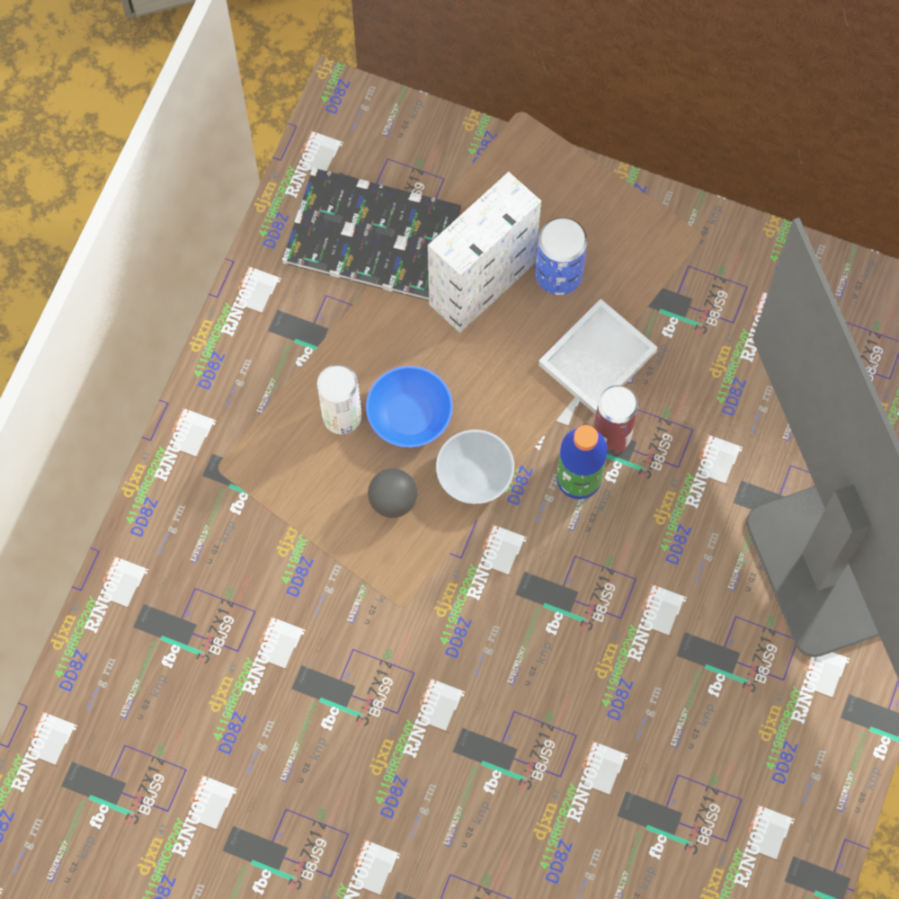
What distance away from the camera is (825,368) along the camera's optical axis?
268.7 centimetres

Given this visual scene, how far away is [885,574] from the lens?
2.728 meters

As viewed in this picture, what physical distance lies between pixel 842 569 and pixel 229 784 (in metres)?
0.842

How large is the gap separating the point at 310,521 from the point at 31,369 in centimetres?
42.4

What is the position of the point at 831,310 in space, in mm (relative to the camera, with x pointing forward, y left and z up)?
(2591, -444, 161)

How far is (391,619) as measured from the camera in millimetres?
2959

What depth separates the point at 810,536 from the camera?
2.986 meters

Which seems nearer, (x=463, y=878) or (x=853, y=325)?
(x=463, y=878)

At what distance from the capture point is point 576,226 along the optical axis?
3013 mm

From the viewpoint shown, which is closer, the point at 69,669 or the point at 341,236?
the point at 69,669

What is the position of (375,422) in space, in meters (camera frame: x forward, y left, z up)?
(3.025, 0.101, 0.036)

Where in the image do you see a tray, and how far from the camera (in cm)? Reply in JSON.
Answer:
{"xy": [597, 354], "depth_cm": 307.9}

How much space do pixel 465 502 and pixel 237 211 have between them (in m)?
0.943

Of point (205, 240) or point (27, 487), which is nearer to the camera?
point (27, 487)

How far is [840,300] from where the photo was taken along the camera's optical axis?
3.109 metres

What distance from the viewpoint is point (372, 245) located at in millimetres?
3124

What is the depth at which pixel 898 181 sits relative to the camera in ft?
10.559

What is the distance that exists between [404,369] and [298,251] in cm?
23.9
